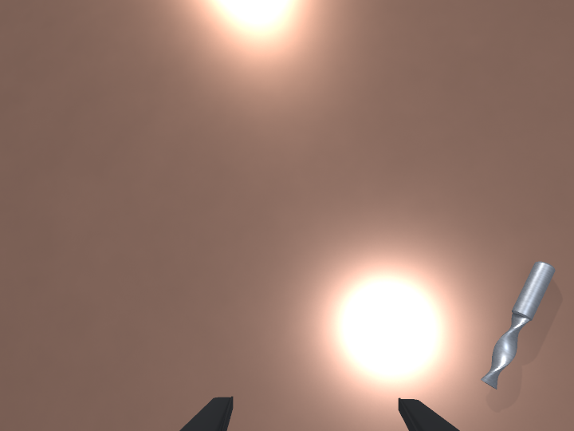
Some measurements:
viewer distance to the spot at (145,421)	25.9 cm
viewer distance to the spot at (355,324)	25.4 cm
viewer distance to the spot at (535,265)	23.9 cm
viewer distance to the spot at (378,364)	24.5 cm
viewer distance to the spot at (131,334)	27.9 cm
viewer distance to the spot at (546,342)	23.3 cm
